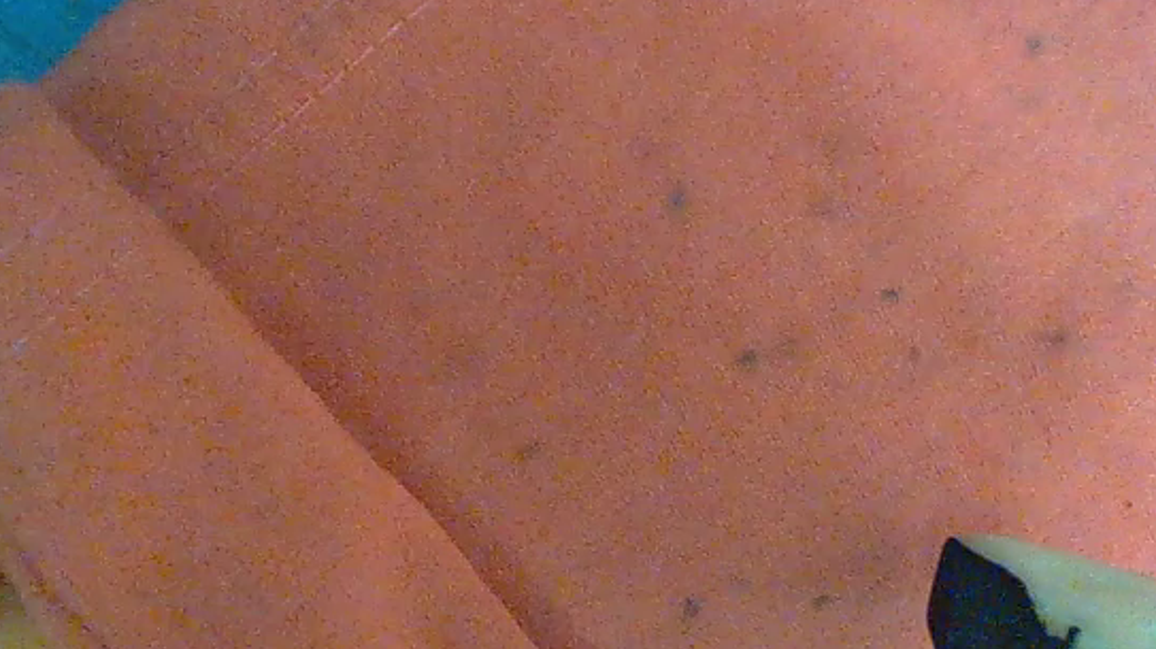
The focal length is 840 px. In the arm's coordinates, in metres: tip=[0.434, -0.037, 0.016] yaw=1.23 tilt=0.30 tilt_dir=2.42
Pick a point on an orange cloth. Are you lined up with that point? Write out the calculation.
Orange cloth: at (477, 345)
Spot straight below the gripper: (521, 569)
Offset right in the picture: about -0.004 m
Offset up in the picture: about 0.027 m
Picture right, in the arm's axes = (cos(yaw), sin(yaw)) = (cos(1.23), sin(1.23)) = (0.334, 0.942)
Picture up, in the arm's axes = (-sin(yaw), cos(yaw)) = (-0.942, 0.334)
Move = offset right * picture right + offset up * picture up = -0.004 * (0.334, 0.942) + 0.027 * (-0.942, 0.334) = (-0.027, 0.005) m
Goal = tip + move = (0.434, -0.037) + (-0.027, 0.005) = (0.407, -0.032) m
Length of the move = sqrt((-0.027)^2 + 0.005^2) = 0.027 m
Lined up (within 0.02 m)? 0.027 >= 0.02, so no
